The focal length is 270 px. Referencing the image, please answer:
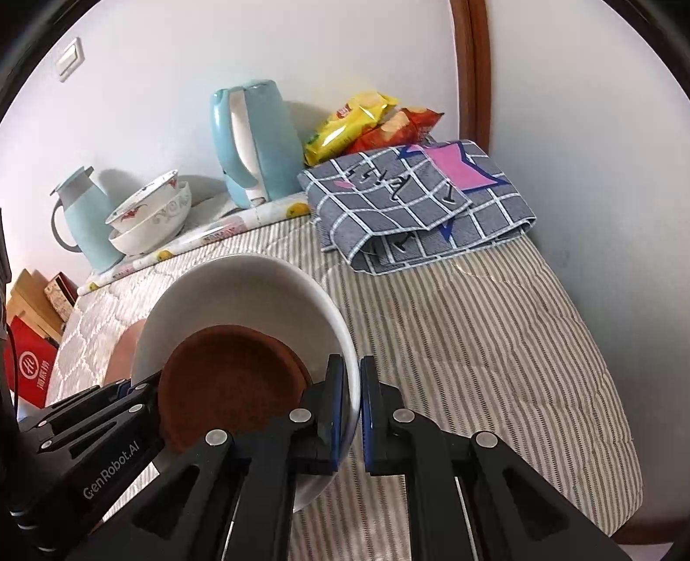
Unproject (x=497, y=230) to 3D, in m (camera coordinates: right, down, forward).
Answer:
(0.175, -0.059, 0.271)

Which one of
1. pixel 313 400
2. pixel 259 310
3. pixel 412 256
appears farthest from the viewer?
pixel 412 256

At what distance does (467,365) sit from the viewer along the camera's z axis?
20.5cm

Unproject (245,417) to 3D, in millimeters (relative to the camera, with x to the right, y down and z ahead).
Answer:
(-48, 66, 112)

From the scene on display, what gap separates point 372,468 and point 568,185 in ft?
1.494

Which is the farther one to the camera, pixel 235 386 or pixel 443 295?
pixel 443 295

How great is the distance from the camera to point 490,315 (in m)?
0.231

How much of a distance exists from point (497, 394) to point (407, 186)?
0.258 metres

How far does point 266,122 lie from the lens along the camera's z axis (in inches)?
13.13

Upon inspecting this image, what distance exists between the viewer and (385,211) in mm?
293

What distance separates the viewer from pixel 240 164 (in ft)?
1.007

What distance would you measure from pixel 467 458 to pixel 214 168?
0.602 meters

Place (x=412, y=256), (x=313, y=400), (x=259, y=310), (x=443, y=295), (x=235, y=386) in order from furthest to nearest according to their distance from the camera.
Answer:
(x=412, y=256) → (x=443, y=295) → (x=259, y=310) → (x=235, y=386) → (x=313, y=400)

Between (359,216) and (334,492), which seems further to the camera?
(359,216)

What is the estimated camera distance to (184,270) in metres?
0.362

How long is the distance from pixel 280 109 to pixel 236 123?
3.00 inches

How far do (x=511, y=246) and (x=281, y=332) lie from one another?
290mm

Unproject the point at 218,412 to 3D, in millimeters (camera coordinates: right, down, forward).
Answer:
(-62, 63, 108)

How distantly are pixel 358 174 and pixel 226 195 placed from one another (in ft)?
1.045

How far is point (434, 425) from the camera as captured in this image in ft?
0.226

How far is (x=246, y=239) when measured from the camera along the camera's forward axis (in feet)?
1.233

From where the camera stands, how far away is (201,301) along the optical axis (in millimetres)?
134
